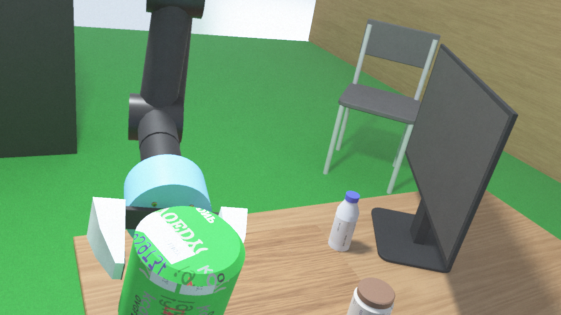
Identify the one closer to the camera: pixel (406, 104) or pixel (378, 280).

Pixel (378, 280).

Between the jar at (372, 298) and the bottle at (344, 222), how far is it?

25.0cm.

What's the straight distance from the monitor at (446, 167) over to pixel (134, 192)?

72.0cm.

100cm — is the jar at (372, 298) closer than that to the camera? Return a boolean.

True

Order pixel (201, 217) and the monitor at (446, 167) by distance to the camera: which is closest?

Pixel (201, 217).

